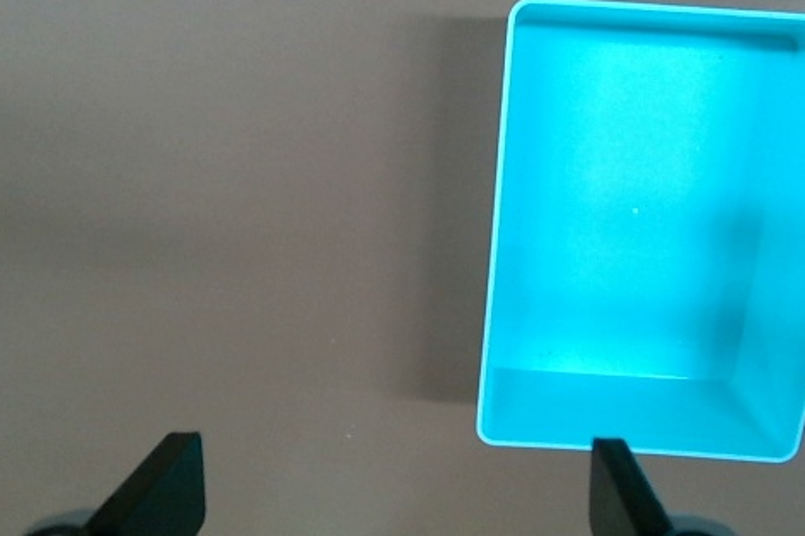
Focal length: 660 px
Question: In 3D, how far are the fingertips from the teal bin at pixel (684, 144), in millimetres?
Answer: 433 mm.

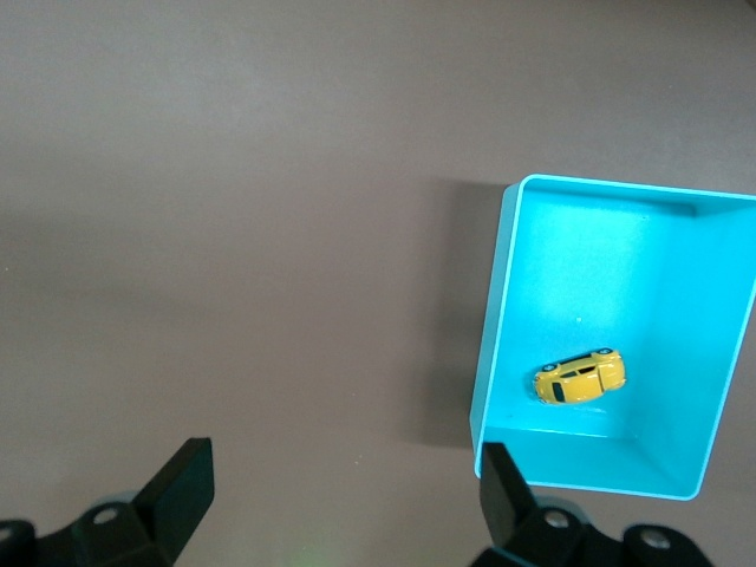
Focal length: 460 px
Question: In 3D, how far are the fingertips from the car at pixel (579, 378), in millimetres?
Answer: 441 mm.

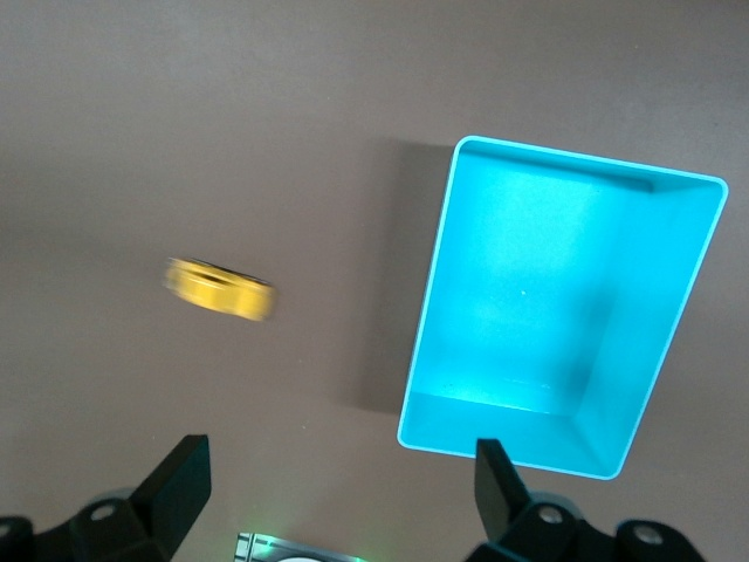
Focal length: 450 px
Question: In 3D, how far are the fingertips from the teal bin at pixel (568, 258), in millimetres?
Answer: 425 mm.

